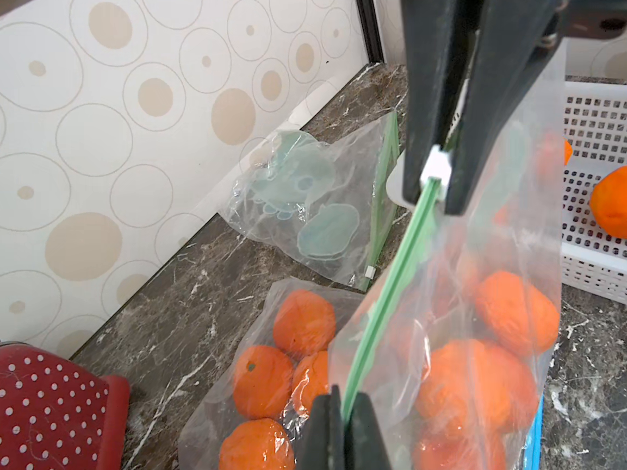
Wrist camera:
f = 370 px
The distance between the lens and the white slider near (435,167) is 4.3 in.
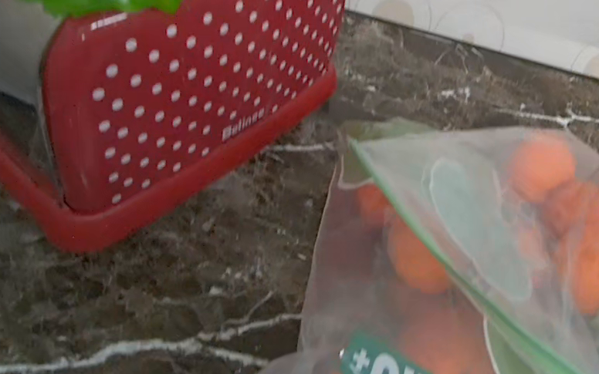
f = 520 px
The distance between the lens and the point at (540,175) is 16.9 in.
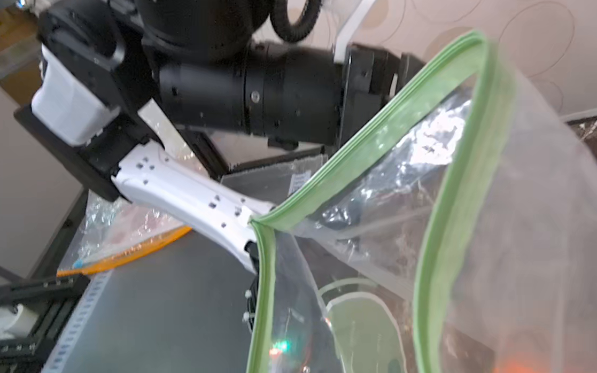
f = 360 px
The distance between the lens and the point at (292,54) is 8.8 in.
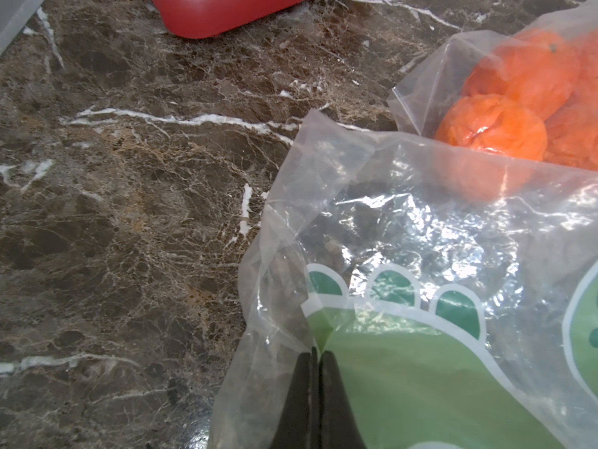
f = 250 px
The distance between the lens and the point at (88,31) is 9.2 in.
